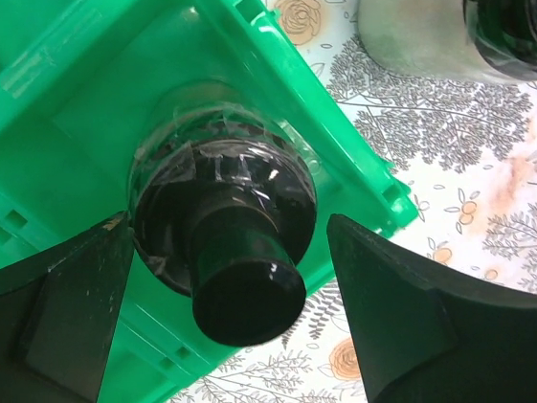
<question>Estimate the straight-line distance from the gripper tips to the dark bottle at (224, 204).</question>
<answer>5.7 centimetres.</answer>
